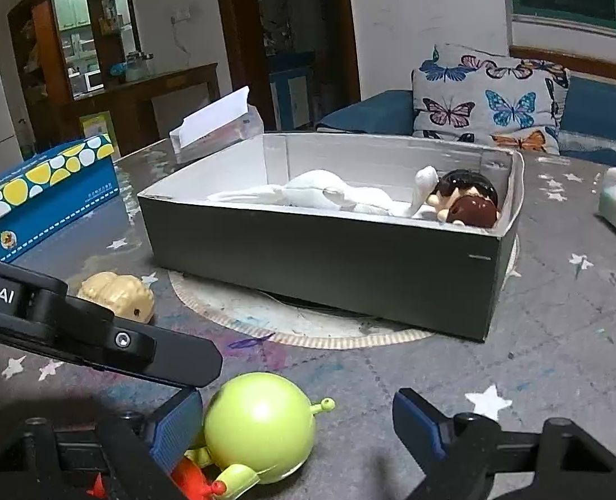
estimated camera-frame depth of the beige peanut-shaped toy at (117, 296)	258 millimeters
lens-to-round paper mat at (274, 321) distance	278 millimeters
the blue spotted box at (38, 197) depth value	455 millimeters
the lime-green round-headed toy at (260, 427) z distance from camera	129 millimeters
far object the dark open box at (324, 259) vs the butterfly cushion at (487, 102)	The butterfly cushion
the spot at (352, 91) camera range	2177 millimeters
